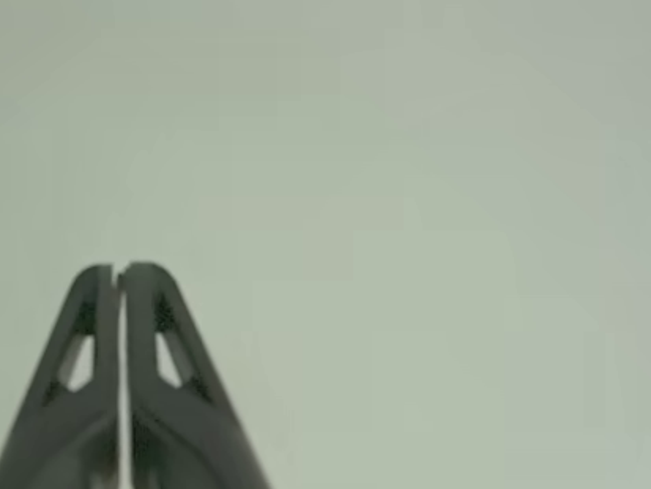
> How much distance lies between the bare wall at [432, 19] and point [199, 223], point to point? In inches, please. Answer in JSON.
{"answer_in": 9.0}
> Using depth, how far is point [503, 373] from point [451, 245]? In inches, please. Answer in JSON.
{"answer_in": 6.1}
> depth from camera for the bare wall at [432, 19]
In inches, please. Answer in JSON.
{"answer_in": 22.8}
> I'd like the distance from the camera to point [451, 245]. In inches, please. Answer in JSON.
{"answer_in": 27.0}
> need distance point [2, 272] to point [98, 226]
In inches, please. Answer in JSON.
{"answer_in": 3.7}
> Point [503, 373] — depth? In inches, please. Answer in JSON.
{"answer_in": 30.3}
> I need to know: is point [2, 272] over 50 inches from the camera? Answer in JSON.
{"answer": false}
